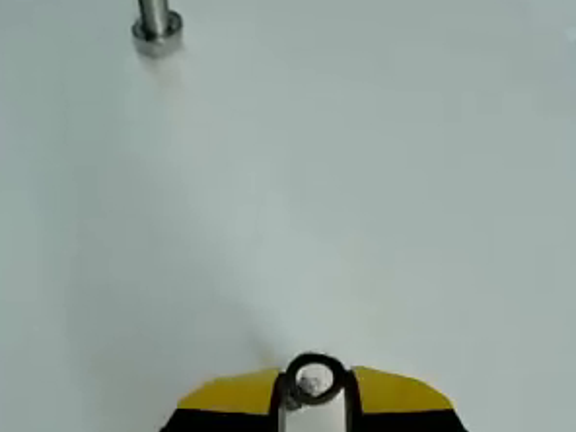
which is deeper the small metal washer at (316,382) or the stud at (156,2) The stud.
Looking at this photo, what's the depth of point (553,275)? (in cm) 22.1cm.
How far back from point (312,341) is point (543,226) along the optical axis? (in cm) 3.6cm.
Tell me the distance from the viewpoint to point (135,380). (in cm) 18.2cm.
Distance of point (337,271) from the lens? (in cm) 21.3cm.
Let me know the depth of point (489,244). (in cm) 22.6cm.
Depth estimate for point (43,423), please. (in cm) 16.5cm.
